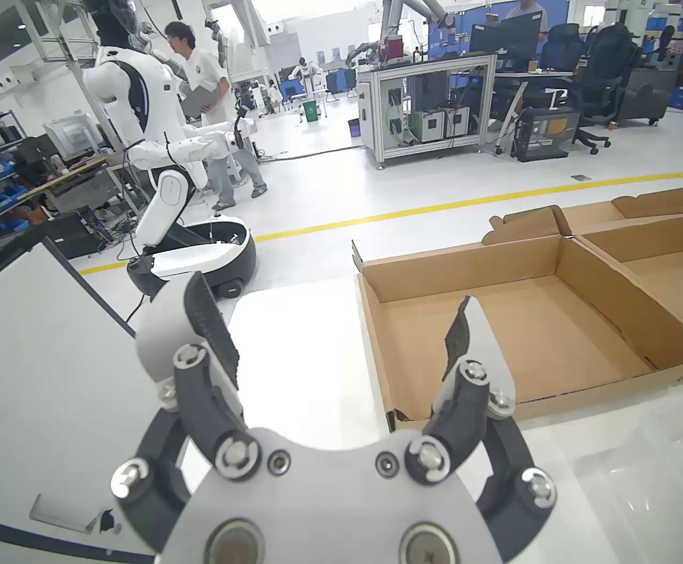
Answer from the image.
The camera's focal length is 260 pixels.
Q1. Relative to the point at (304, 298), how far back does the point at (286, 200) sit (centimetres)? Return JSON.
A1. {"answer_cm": 222}

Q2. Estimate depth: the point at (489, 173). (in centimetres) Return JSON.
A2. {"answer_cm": 235}

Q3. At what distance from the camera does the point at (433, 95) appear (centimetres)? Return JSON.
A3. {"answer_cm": 286}

